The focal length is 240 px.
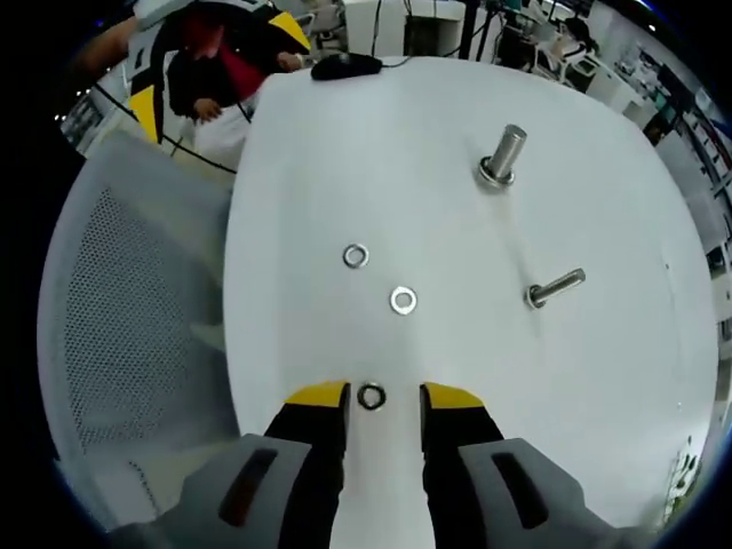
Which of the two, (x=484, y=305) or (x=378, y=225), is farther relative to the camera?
(x=378, y=225)

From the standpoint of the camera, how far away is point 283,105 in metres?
0.257

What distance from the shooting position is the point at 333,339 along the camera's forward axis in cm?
16.1

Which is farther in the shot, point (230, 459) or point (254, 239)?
point (254, 239)

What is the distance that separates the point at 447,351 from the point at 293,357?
107 millimetres

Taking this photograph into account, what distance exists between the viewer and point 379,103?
0.243 metres

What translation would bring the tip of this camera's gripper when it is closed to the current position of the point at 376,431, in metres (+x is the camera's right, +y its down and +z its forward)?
(-0.002, 0.040, 0.015)

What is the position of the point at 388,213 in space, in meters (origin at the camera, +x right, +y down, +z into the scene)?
(0.011, -0.053, 0.190)

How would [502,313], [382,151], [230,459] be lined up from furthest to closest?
1. [382,151]
2. [502,313]
3. [230,459]

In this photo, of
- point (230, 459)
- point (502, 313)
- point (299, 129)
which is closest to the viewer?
point (230, 459)

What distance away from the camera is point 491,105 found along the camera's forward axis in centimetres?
24.3

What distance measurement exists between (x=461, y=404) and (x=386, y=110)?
0.964 ft

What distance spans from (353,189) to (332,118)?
121 mm

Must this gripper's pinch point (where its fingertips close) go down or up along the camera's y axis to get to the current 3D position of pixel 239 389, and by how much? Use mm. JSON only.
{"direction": "down", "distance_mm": 22}

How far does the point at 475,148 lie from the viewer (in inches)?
8.37

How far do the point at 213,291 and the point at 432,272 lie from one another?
18.6 cm

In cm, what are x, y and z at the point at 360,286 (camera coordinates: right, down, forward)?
(-1.0, 0.5, 17.2)

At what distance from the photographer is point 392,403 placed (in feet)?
0.479

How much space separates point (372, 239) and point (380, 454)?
0.515ft

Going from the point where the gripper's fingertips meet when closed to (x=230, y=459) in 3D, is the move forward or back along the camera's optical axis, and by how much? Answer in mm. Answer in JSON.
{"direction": "back", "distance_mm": 81}

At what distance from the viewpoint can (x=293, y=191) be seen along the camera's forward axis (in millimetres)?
203

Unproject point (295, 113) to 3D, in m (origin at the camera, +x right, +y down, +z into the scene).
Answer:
(-0.100, -0.212, 0.246)

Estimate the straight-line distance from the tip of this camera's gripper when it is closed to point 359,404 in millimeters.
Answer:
33

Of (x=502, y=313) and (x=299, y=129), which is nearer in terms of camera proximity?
(x=502, y=313)

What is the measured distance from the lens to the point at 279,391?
0.151 meters

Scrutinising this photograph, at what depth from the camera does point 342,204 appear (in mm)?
195

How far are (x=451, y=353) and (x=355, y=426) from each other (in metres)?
0.082
